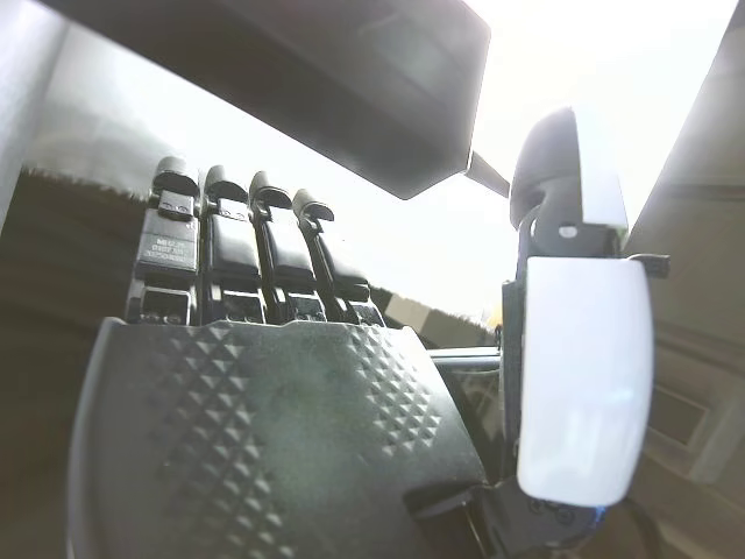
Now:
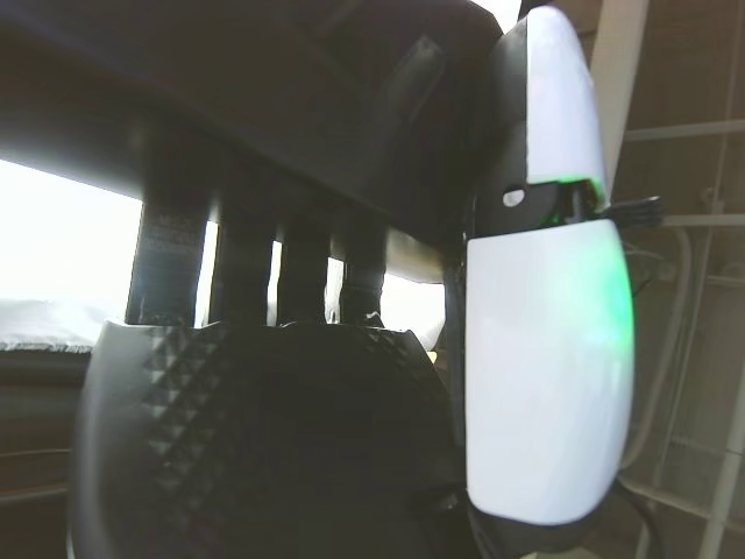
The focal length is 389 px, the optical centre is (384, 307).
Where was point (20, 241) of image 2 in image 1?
[273, 161]
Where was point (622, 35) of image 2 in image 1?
out of view
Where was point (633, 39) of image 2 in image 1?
out of view
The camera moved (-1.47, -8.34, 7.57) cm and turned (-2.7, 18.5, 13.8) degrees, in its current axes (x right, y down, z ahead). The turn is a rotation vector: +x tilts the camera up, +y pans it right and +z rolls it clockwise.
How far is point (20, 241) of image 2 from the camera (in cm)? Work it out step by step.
Match in image 1: (273, 161)
Lens distortion: too large to triangulate
Estimated depth ≈ 29.0 cm
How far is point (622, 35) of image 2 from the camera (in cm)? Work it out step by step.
Match in image 1: out of view, so can't triangulate
Estimated depth ≈ 174.3 cm
